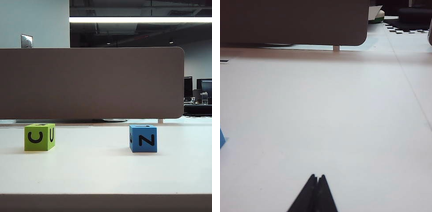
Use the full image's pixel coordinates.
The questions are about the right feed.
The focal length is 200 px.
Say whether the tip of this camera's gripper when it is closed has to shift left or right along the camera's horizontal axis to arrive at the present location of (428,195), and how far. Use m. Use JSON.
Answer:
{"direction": "right", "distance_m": 0.126}

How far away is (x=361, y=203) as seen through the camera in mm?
231

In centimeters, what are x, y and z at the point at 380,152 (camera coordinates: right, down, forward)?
(8.1, 6.9, 29.6)

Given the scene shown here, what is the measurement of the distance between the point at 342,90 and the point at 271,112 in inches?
6.54

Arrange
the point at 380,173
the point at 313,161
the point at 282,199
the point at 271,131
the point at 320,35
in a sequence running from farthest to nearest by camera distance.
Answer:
the point at 320,35
the point at 271,131
the point at 313,161
the point at 380,173
the point at 282,199

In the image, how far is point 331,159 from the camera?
0.287 metres

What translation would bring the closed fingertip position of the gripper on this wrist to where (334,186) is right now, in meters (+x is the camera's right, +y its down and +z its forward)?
(0.014, 0.064, 0.154)

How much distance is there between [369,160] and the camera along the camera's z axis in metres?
0.284

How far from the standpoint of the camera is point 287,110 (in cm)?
39.8

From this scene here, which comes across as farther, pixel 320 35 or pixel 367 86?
pixel 320 35

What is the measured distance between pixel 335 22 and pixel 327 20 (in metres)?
0.026

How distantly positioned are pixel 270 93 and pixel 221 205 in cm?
26.5

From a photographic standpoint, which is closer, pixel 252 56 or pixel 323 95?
pixel 323 95

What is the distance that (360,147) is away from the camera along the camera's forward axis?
1.005ft

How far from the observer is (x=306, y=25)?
0.654 meters

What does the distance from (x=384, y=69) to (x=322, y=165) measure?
1.223ft

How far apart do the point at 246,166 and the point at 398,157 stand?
0.214 meters

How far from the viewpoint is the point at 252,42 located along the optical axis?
71.6 centimetres

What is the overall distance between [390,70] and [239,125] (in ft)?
1.329

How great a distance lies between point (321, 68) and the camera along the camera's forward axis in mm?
574

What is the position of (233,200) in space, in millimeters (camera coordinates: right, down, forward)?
(-108, 110, 243)

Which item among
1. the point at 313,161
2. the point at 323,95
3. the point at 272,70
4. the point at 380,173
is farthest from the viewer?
the point at 272,70

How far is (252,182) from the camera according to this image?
26.1cm

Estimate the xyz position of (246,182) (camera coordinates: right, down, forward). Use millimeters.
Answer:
(-100, 97, 262)

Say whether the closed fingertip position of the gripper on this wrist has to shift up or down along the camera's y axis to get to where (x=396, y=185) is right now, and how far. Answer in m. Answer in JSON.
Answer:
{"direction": "down", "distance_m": 0.063}

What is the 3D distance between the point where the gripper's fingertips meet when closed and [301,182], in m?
0.176
